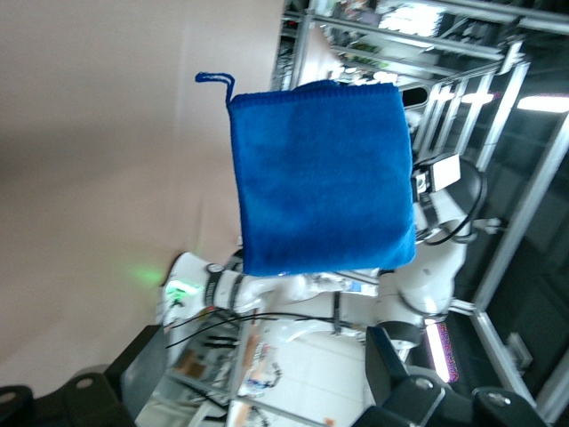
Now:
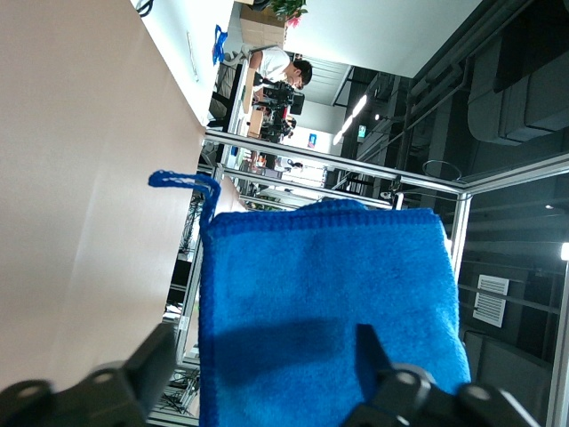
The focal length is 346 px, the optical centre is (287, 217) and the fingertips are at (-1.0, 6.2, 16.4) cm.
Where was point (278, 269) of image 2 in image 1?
[275, 128]
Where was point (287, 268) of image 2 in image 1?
[281, 127]
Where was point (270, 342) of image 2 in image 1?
[274, 171]
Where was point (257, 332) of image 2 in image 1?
[266, 165]
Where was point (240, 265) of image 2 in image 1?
[252, 126]
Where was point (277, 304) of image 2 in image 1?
[276, 149]
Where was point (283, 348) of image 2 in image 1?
[281, 174]
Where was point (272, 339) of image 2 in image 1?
[275, 169]
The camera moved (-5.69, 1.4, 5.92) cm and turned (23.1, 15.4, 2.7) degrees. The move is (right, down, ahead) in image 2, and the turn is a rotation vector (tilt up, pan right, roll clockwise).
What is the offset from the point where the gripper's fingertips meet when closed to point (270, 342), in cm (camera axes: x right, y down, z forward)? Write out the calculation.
Same point in image 1: (274, 171)
Lens distortion: small
With the camera's turn undone = (274, 171) rotated by (-23.1, -15.4, -2.7) degrees = (175, 318)
Parallax in x = 175 - 270 = -95 px
Pixels from centre = 175 - 287 = -112 px
Depth = (focal length * move right - pixels from centre * move ahead) / parallax = (346 * (-5.69) - (-112) * 5.92) / (-95) = (-1968.74 - (-663.04)) / (-95) = -1305.7 / (-95) = 13.7 cm
Right of the camera = (x - centre x) * depth / focal length = (270 - 287) * 13.7 / 346 = -0.7 cm
Down from the camera = (y - centre y) * depth / focal length = (342 - 217) * 13.7 / 346 = 4.9 cm
From the fingertips = (right, down, depth) - fingertips = (-0.7, 4.9, 13.7) - (-1.0, 6.2, 16.4) = (0.3, -1.3, -2.7) cm
Would closing now pinch that exact spot? maybe
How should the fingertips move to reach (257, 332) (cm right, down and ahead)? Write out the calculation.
Same point in image 1: (266, 165)
Lens distortion: small
With the camera's turn undone = (266, 165) rotated by (-23.1, -15.4, -2.7) degrees = (167, 312)
Parallax in x = 167 - 257 = -90 px
Pixels from centre = 167 - 287 = -120 px
Depth = (focal length * move right - pixels from centre * move ahead) / parallax = (346 * (-5.69) - (-120) * 5.92) / (-90) = (-1968.74 - (-710.4)) / (-90) = -1258.34 / (-90) = 14.0 cm
Right of the camera = (x - centre x) * depth / focal length = (257 - 287) * 14.0 / 346 = -1.2 cm
Down from the camera = (y - centre y) * depth / focal length = (332 - 217) * 14.0 / 346 = 4.7 cm
From the fingertips = (right, down, depth) - fingertips = (-1.2, 4.7, 14.0) - (-1.0, 6.2, 16.4) = (-0.2, -1.5, -2.4) cm
Would closing now pinch that exact spot? maybe
